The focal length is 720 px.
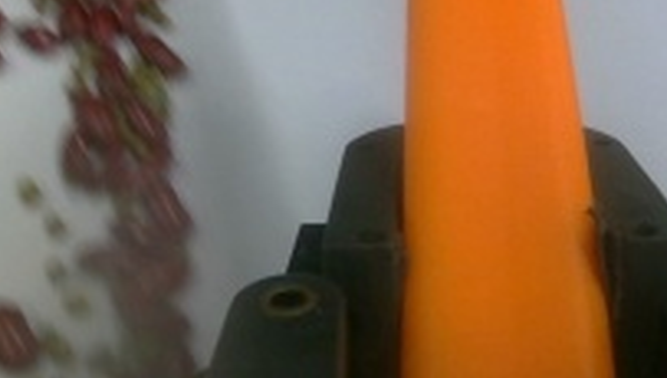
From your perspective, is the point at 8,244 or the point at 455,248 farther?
the point at 8,244

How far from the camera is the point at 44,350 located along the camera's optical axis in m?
0.153

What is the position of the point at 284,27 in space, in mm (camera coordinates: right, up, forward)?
(-14, 48, 211)

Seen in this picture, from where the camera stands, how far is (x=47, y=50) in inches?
7.48

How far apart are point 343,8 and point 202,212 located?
8.3 cm

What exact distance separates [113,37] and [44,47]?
0.056ft

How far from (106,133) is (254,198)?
0.128 feet

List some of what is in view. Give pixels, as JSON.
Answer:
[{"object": "orange handle", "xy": [491, 159]}]

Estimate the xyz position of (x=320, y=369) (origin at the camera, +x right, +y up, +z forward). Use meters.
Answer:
(-0.001, -0.016, 0.063)

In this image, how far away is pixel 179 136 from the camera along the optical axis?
185mm

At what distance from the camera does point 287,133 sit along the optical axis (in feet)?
0.630

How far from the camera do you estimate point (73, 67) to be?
18.9 cm

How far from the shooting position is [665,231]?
7.4cm

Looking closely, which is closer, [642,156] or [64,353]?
[64,353]

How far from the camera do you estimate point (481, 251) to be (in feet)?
0.254

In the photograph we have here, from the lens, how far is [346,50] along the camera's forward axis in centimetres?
21.1

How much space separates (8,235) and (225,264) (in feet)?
0.153
